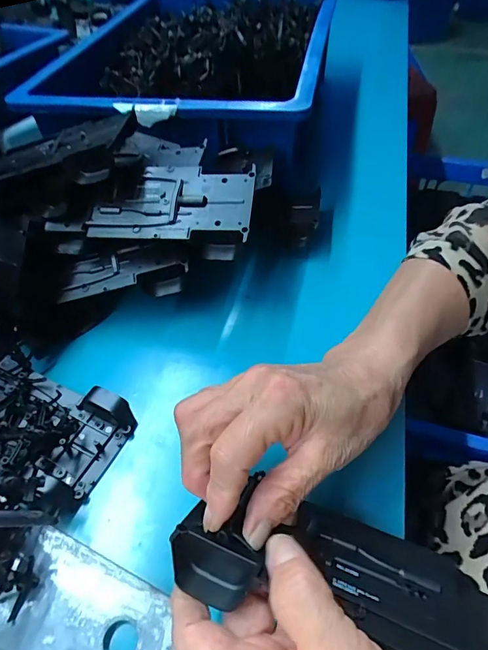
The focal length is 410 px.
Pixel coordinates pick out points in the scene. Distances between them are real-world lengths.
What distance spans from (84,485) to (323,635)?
182 millimetres

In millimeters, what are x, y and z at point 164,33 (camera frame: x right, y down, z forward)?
(-114, -413, 591)

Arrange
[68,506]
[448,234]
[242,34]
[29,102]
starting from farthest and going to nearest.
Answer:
[242,34]
[29,102]
[448,234]
[68,506]

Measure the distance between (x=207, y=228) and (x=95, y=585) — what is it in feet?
0.806

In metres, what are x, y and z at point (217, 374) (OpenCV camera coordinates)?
(-0.031, 0.059, 0.479)

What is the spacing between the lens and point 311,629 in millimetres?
148

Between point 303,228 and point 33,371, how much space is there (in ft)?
0.903

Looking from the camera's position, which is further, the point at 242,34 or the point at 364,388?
the point at 242,34

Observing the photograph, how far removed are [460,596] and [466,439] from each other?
0.478 m

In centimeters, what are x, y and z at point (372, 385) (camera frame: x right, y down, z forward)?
(6.6, 3.2, 21.3)

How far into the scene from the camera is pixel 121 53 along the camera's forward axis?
588 millimetres

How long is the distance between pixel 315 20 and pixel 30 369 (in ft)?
2.223

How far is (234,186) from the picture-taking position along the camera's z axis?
0.326 meters

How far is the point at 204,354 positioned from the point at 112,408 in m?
0.180

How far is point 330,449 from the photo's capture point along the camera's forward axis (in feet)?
0.643

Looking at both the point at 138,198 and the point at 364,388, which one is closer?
the point at 364,388

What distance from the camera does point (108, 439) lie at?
28.8 centimetres

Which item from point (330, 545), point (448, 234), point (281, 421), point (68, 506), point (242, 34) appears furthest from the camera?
point (242, 34)

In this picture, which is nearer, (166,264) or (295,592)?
(295,592)

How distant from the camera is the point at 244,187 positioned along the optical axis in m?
0.323

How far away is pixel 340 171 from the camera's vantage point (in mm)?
993

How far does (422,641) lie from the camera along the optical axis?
0.527ft

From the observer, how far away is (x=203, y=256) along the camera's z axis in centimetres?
33.6
